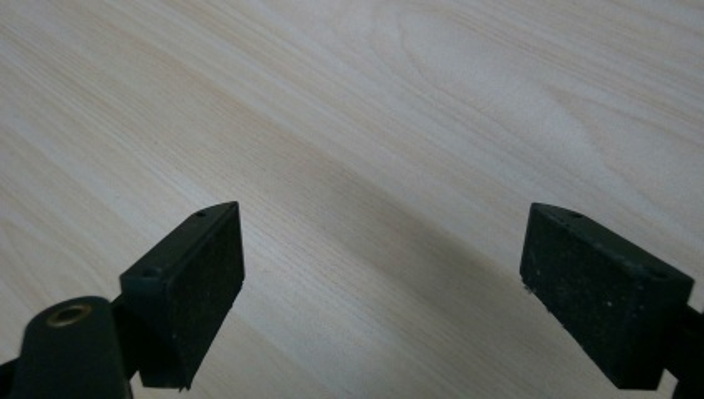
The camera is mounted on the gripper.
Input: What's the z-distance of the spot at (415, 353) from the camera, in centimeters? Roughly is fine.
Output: Around 14 centimeters.
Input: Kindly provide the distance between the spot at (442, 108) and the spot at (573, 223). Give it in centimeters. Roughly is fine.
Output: Roughly 8 centimeters in a straight line.
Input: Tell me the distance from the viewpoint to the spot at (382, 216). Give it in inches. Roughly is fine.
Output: 6 inches, roughly.
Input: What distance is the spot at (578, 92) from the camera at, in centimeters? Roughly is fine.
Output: It's about 14 centimeters away.
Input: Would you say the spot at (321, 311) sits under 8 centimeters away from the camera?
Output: no
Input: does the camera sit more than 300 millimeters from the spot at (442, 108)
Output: no
